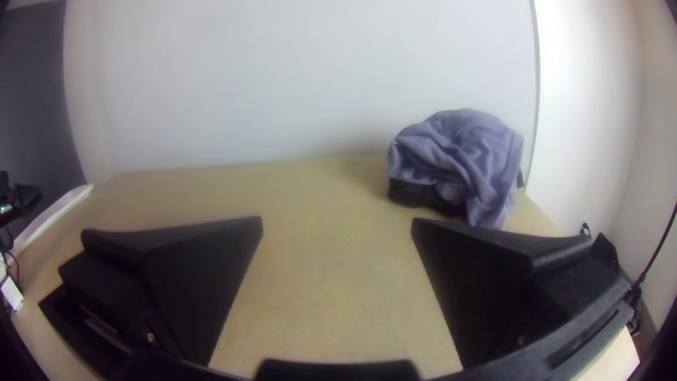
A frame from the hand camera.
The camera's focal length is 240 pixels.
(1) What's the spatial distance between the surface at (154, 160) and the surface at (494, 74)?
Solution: 1.252 meters.
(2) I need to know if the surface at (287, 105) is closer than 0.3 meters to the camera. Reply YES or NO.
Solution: NO.
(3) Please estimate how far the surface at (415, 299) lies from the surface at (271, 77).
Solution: 0.628 meters.
